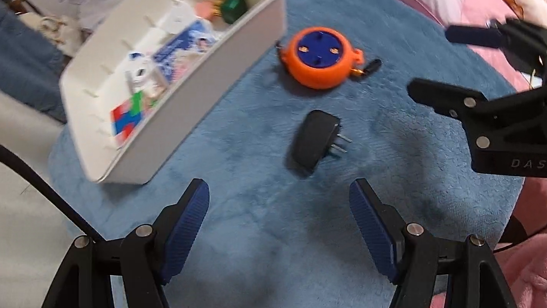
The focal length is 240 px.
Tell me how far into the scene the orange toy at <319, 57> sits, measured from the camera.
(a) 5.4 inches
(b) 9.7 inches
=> (b) 9.7 inches
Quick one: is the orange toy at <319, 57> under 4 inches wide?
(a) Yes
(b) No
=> (a) Yes
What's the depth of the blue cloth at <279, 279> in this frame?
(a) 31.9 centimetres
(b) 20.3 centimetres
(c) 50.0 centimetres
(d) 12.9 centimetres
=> (b) 20.3 centimetres
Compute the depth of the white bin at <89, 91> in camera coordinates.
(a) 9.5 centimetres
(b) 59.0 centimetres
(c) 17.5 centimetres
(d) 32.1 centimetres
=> (d) 32.1 centimetres
